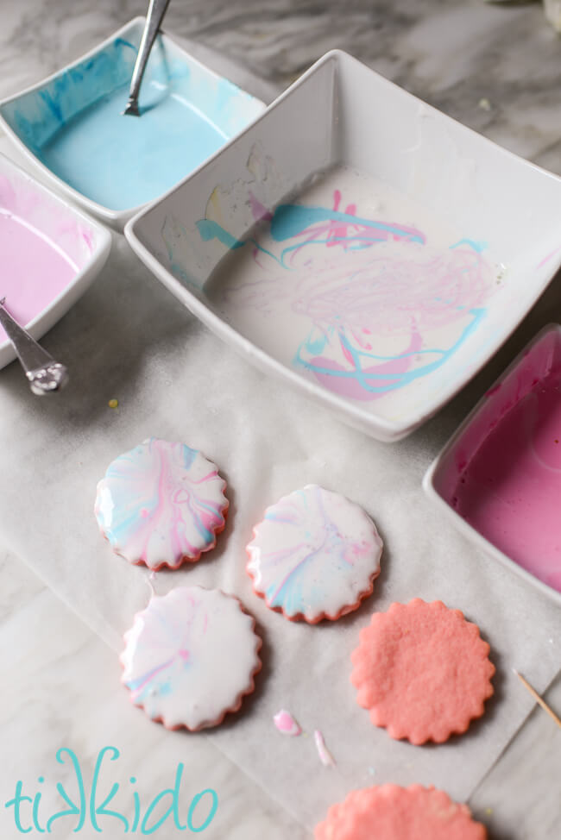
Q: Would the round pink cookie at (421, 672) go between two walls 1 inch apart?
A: Nope.
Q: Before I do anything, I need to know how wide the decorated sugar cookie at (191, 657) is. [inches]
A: Around 2 inches.
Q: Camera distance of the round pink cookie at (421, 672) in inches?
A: Around 19 inches.
